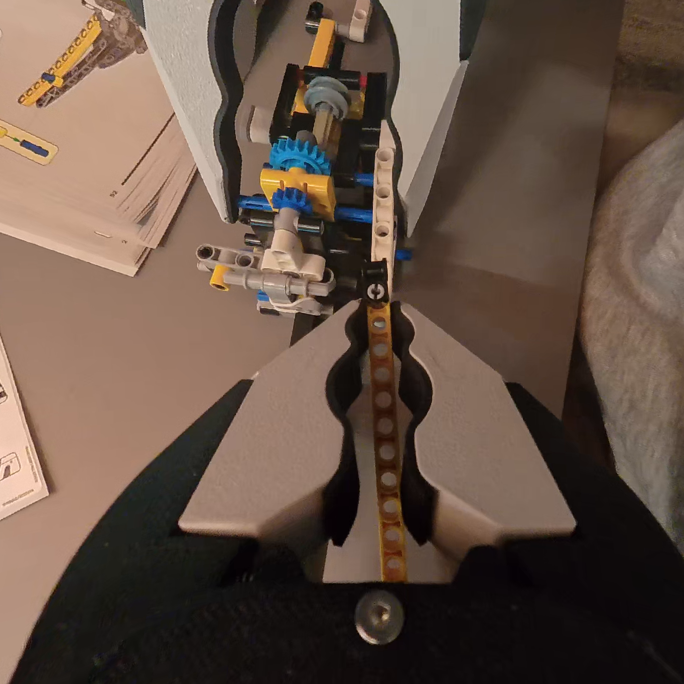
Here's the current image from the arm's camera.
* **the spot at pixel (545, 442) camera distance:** 7.5 cm.
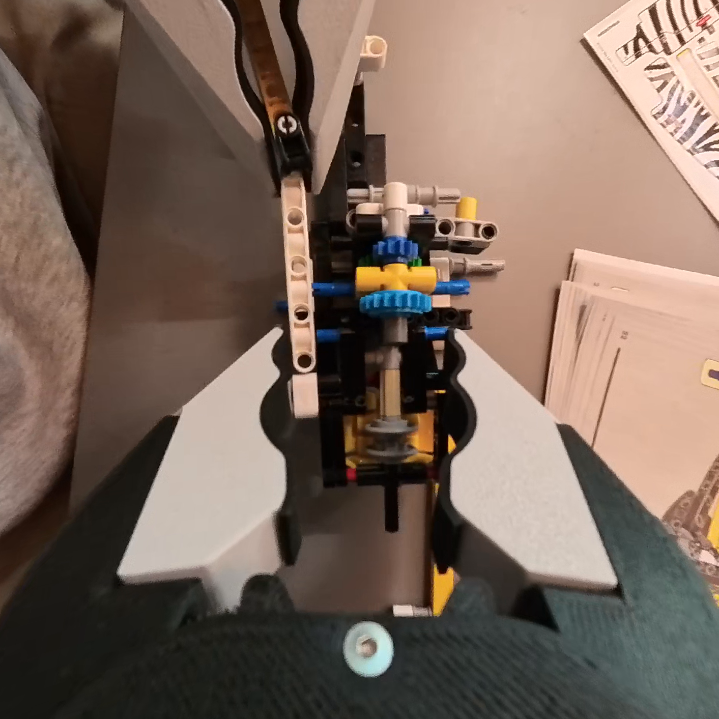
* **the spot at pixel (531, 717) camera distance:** 4.3 cm.
